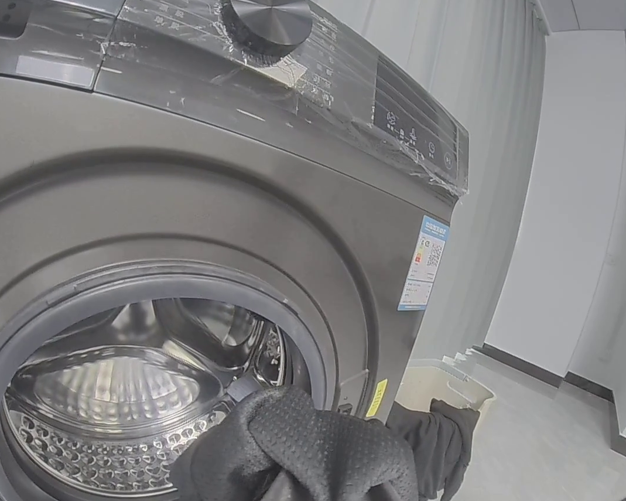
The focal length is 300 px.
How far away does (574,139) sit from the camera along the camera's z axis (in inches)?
72.09

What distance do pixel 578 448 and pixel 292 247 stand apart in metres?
1.771

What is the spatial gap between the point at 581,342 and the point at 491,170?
1.504 m

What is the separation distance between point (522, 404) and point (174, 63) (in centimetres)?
204.9

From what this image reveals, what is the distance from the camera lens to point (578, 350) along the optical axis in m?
1.729

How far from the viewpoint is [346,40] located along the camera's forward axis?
220 millimetres

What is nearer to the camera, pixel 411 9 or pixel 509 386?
pixel 411 9

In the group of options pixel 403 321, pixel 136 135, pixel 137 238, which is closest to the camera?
pixel 136 135

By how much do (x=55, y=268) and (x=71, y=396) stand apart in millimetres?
397

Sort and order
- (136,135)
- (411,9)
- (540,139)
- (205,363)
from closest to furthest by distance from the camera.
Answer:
(136,135) → (205,363) → (411,9) → (540,139)

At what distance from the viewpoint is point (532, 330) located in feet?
6.363

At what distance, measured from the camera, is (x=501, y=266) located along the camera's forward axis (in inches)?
79.57

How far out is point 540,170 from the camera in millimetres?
2010

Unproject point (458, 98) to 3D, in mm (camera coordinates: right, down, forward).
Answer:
(658, -712, 1242)

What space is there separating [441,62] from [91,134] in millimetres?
1391

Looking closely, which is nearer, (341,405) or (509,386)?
(341,405)

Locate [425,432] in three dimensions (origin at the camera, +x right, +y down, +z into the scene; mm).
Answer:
(223, 357, 516)

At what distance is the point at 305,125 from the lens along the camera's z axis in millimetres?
211

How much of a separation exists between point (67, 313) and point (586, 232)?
2.659 m

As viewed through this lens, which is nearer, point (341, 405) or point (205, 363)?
point (341, 405)

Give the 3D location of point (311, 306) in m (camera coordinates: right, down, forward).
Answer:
(-0.001, 0.050, 0.270)

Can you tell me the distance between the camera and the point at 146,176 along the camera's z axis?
0.552 ft

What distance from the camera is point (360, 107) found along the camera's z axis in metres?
0.229
